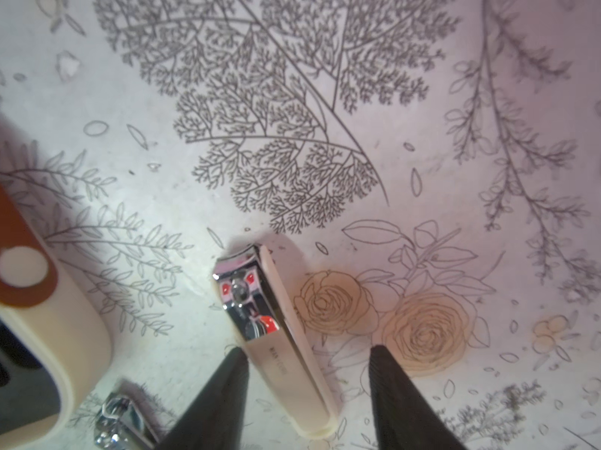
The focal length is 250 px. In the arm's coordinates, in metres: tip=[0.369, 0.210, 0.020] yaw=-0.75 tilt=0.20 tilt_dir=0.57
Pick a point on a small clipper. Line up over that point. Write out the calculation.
Small clipper: at (254, 297)
Spot straight below the gripper: (308, 364)
Gap right in the picture ≈ -0.018 m
Gap up in the picture ≈ 0.030 m
Picture right, in the arm's axes = (cos(yaw), sin(yaw)) = (cos(-0.75), sin(-0.75)) = (0.732, -0.682)
Picture up, in the arm's axes = (-sin(yaw), cos(yaw)) = (0.682, 0.732)
Move = gap right × picture right + gap up × picture up = -0.018 × (0.732, -0.682) + 0.030 × (0.682, 0.732) = (0.007, 0.034) m
New position = tip + move = (0.369, 0.210) + (0.007, 0.034) = (0.376, 0.244) m
Length of the move = √(0.007² + 0.034²) = 0.035 m
Lined up before moving (within 0.02 m)? 0.035 ≥ 0.02, so no
